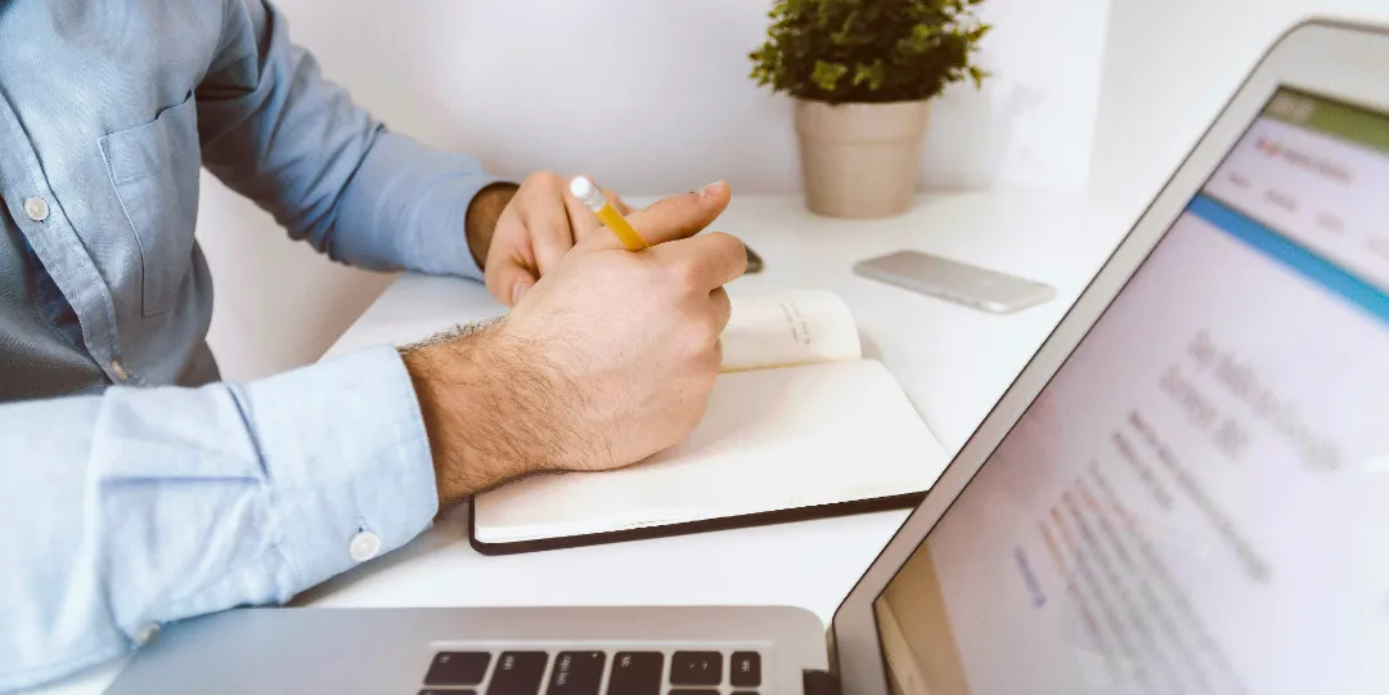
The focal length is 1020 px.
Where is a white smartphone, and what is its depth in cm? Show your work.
Position in the image: (956, 281)
Endpoints: (855, 263), (1055, 296)
Size in the image = sqrt((1055 - 855)^2 + (296 - 263)^2) = 203 px
Actual size: about 13.3 cm
Distance from the camera = focal length * actual size / size in the image = 1020 * 13.3 / 203 = 66.8 cm
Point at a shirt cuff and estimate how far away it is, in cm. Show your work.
Position in the image: (346, 461)
Endpoints: (341, 572), (349, 354)
Size in the image = sqrt((349 - 341)^2 + (572 - 354)^2) = 218 px
Actual size: about 8.7 cm
Distance from the camera = focal length * actual size / size in the image = 1020 * 8.7 / 218 = 40.7 cm
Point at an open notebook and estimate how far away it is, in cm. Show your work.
Position in the image: (746, 445)
Endpoints: (475, 545), (900, 391)
Size in the image = sqrt((900 - 475)^2 + (545 - 391)^2) = 452 px
Actual size: about 19.8 cm
Distance from the camera = focal length * actual size / size in the image = 1020 * 19.8 / 452 = 44.7 cm
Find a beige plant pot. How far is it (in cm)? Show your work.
Position in the image: (861, 156)
Endpoints: (800, 167), (920, 143)
Size in the image = sqrt((920 - 800)^2 + (167 - 143)^2) = 122 px
Actual size: about 9.9 cm
Distance from the camera = focal length * actual size / size in the image = 1020 * 9.9 / 122 = 82.8 cm
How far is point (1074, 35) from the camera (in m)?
0.90
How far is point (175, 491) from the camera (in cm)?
38.5
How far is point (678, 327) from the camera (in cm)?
46.0
